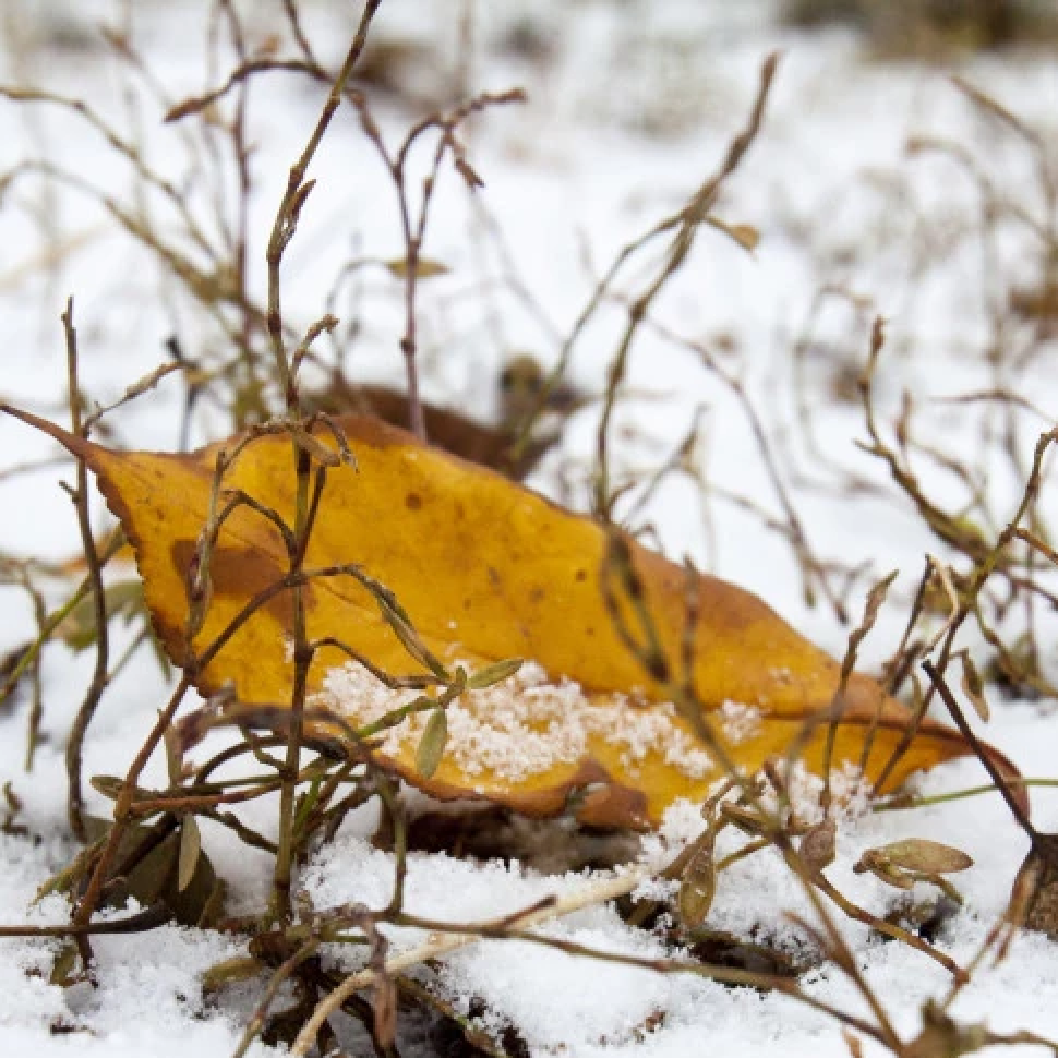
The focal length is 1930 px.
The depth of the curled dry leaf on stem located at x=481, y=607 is 16.8 cm.
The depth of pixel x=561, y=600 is 16.8 cm.
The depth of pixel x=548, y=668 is 17.0 cm.
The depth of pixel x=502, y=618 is 16.8 cm.
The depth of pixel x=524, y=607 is 16.8 cm.
